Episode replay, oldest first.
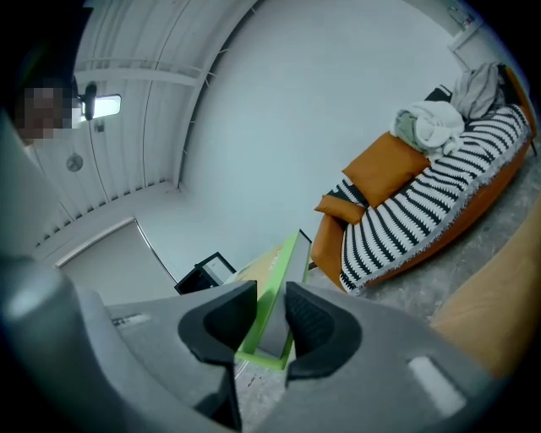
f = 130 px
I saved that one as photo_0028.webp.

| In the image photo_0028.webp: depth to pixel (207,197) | 1.98 m |
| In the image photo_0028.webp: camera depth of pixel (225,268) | 1.49 m |
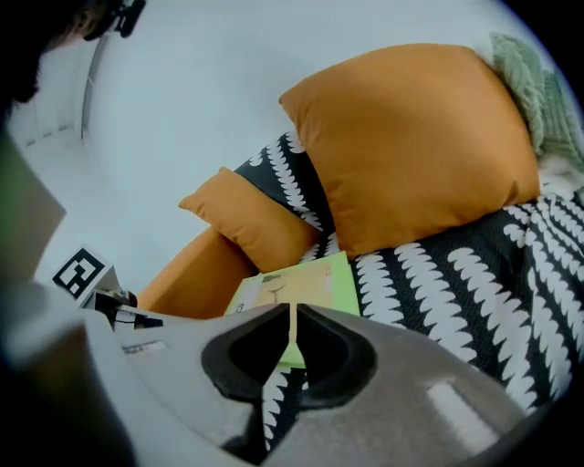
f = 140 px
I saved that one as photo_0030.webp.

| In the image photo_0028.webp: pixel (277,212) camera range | 1.46 m |
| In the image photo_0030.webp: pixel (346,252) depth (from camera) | 0.24 m |
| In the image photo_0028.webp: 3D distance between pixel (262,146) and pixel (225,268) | 1.48 m |
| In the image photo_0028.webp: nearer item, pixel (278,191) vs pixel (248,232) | pixel (278,191) |
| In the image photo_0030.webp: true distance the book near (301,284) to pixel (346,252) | 0.10 m |
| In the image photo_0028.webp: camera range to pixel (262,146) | 1.22 m |
